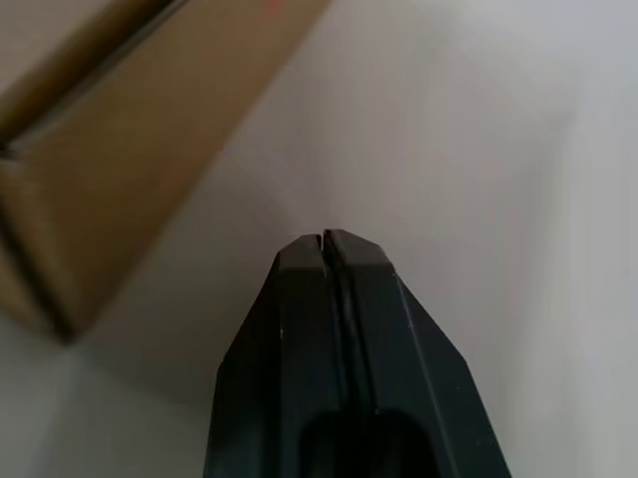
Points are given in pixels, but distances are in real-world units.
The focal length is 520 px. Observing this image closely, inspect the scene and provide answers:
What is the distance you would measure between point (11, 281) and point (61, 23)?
0.036 meters

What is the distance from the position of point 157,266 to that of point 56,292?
1.05 inches

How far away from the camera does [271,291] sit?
7.1 cm

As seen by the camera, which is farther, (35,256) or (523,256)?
(523,256)

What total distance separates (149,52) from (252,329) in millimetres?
37

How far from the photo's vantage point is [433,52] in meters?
0.158

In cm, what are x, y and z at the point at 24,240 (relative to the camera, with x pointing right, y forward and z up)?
(-3.5, 6.1, 0.0)

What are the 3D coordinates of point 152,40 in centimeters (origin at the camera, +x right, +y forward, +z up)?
(-2.0, 6.1, 2.4)

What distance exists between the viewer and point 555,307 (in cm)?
12.5

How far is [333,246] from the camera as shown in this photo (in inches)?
3.21

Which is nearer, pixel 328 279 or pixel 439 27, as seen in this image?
pixel 328 279

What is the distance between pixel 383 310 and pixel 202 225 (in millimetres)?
49

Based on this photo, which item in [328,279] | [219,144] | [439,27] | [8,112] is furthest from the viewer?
[439,27]

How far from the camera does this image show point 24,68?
0.051m

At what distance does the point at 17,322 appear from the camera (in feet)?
0.282

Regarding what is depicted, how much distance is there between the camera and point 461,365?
6.4 centimetres

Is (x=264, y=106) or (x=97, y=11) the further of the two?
(x=264, y=106)

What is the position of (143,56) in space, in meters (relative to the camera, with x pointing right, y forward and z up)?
(-0.021, 0.061, 0.022)

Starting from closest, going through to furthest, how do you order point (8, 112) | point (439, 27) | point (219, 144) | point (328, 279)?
point (8, 112) → point (328, 279) → point (219, 144) → point (439, 27)

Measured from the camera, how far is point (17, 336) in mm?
87

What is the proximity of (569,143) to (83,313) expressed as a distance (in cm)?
13.9

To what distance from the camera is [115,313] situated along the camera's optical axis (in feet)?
0.299
